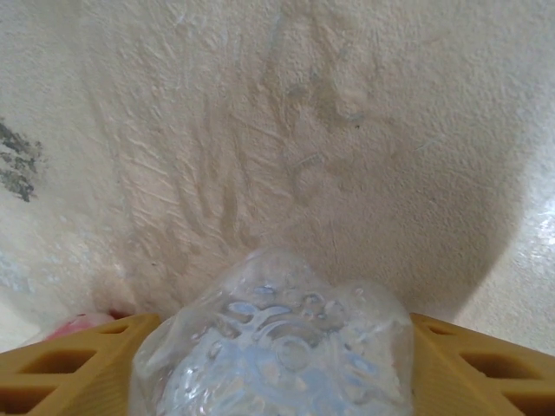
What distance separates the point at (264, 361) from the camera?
2.9 inches.
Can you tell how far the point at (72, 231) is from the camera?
4.4 inches.
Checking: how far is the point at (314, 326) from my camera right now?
3.0 inches.
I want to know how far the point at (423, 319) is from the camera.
3.4 inches.
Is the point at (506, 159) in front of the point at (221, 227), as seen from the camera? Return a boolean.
True
